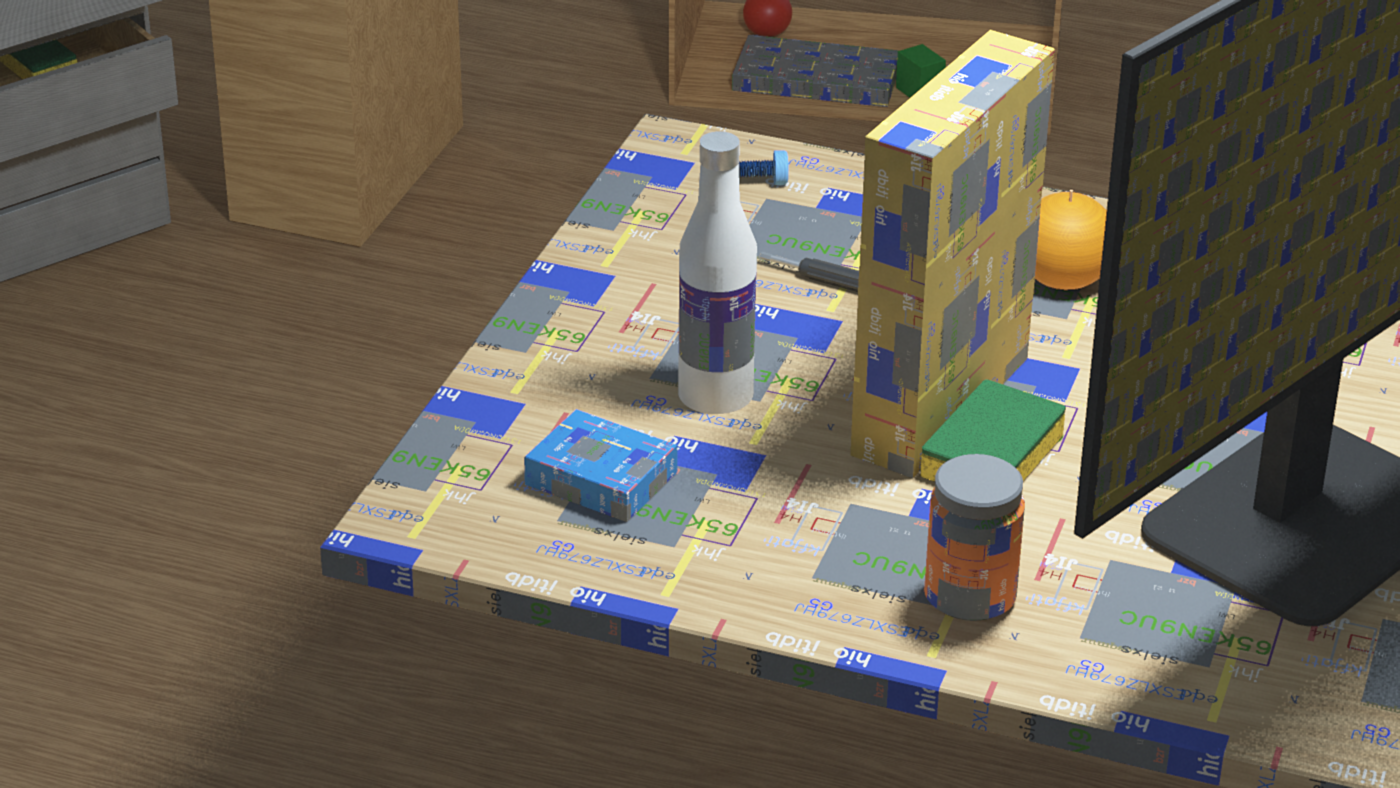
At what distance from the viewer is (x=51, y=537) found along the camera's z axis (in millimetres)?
3376

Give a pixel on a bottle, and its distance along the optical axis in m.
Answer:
(717, 288), 2.290 m

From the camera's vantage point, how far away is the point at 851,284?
8.193 feet

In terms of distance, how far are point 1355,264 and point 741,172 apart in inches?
26.79

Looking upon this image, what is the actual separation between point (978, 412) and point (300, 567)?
1232 mm

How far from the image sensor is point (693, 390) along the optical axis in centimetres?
235.2

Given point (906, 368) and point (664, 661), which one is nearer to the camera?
point (906, 368)

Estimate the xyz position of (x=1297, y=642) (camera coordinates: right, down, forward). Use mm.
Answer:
(427, 178, 2132)

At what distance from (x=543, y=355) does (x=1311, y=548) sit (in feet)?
2.09

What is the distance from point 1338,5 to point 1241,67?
4.16 inches

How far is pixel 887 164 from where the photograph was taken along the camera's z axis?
2.15 m

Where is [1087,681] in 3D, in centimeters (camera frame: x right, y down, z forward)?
(27.2, 20.2, 209.4)

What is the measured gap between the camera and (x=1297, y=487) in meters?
2.23

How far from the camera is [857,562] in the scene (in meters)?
2.20

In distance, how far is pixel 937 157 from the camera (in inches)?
83.98

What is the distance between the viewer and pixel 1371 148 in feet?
6.76

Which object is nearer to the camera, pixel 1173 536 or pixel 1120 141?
pixel 1120 141

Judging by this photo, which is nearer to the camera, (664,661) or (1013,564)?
(1013,564)
